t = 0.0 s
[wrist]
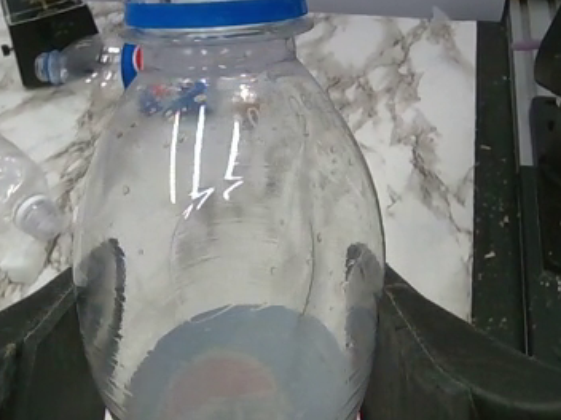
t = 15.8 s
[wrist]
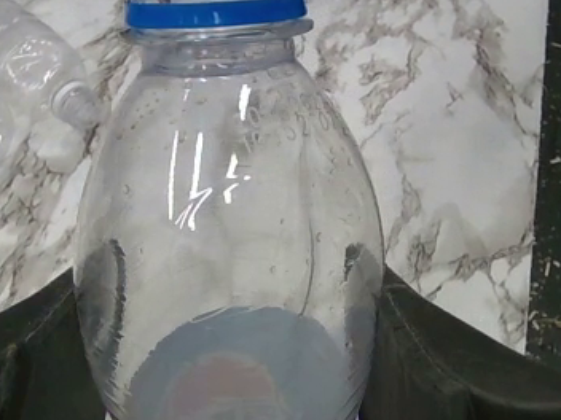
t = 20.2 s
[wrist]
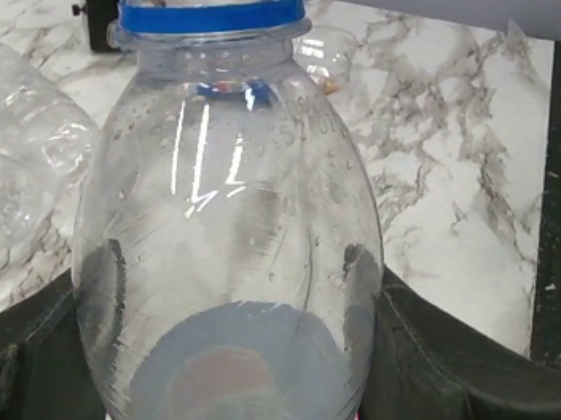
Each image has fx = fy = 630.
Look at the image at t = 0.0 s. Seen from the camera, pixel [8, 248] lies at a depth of 18.5 inches.
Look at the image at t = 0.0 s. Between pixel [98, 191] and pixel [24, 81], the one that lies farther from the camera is pixel [24, 81].
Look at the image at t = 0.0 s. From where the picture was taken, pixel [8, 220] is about 18.3 inches away.
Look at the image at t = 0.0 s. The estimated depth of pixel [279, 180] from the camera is 3.8 inches.
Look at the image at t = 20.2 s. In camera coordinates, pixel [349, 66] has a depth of 22.3 inches.
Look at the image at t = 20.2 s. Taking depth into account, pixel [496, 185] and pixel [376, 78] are 6.5 inches apart.
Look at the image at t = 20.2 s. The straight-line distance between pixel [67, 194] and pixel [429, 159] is 11.6 inches.
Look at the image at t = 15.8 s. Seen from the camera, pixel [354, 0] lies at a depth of 20.8 inches.
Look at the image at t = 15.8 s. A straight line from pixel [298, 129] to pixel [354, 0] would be 18.2 inches long.
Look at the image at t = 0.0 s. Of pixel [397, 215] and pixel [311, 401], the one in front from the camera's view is pixel [311, 401].
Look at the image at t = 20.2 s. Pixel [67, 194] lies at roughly 18.6 inches from the camera.
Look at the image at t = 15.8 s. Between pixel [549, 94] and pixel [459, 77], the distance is 2.6 inches.
